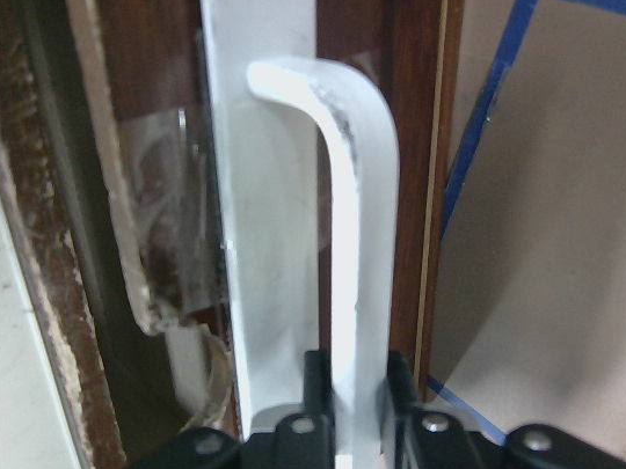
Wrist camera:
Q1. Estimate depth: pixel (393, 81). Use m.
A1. 0.229 meters

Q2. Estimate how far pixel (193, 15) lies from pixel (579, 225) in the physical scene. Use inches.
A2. 8.0 inches

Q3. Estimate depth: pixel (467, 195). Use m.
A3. 0.279 meters

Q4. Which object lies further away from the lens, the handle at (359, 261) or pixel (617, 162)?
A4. Pixel (617, 162)

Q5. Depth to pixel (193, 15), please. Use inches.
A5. 4.2 inches

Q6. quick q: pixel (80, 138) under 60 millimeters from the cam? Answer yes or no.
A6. No

